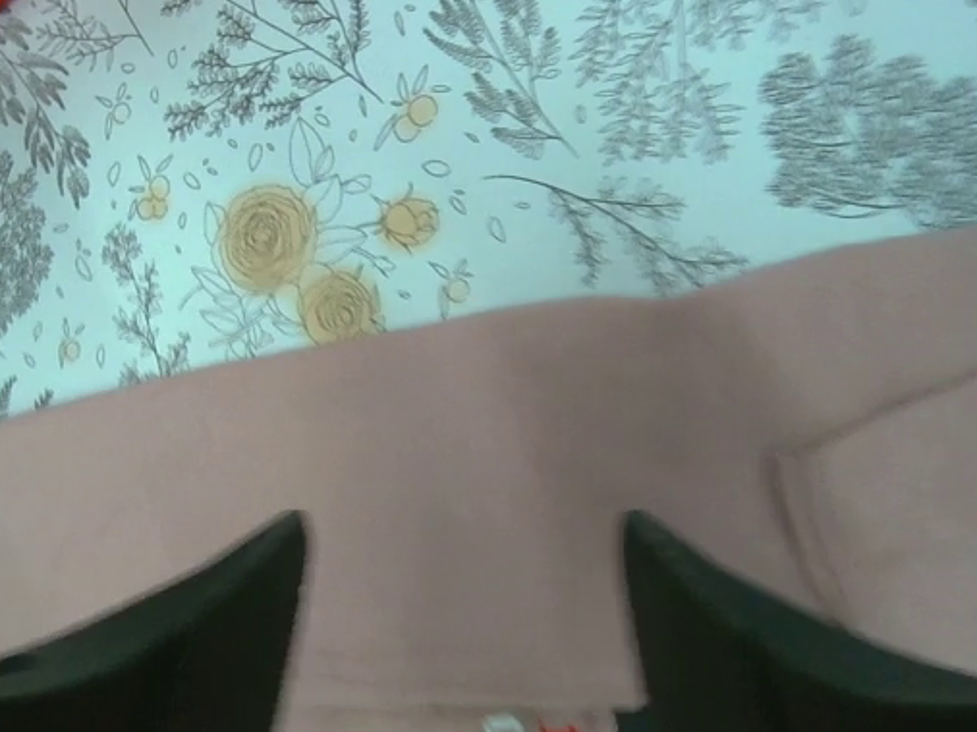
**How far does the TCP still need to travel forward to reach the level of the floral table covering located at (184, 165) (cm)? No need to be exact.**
Approx. 18 centimeters.

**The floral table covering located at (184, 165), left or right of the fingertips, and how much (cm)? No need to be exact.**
Left 11 centimeters.

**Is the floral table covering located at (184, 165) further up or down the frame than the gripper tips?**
Up.

